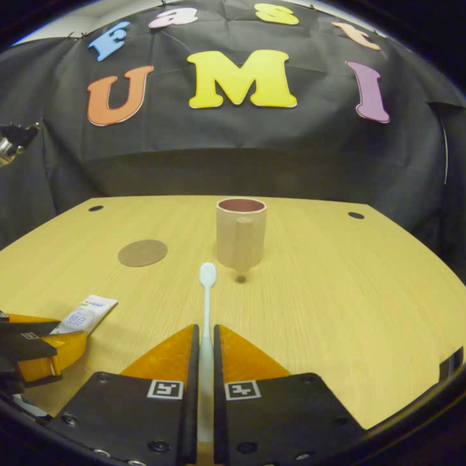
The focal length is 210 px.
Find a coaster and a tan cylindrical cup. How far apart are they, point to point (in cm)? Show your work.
Coaster: at (145, 251), depth ≈ 36.3 cm
Tan cylindrical cup: at (232, 244), depth ≈ 28.7 cm
Gap across the image ≈ 14.7 cm
Depth gap = 36.3 - 28.7 = 7.6 cm
Total distance = sqrt(gap across the image^2 + depth gap^2) = sqrt(14.7^2 + 7.6^2) = 16.5 cm
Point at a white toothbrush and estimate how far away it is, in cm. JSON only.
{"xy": [206, 270], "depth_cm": 20.0}
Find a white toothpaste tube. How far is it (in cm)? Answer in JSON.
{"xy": [85, 316], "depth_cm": 18.9}
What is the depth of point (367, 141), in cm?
44.1
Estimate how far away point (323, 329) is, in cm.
19.0
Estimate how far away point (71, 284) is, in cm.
27.4
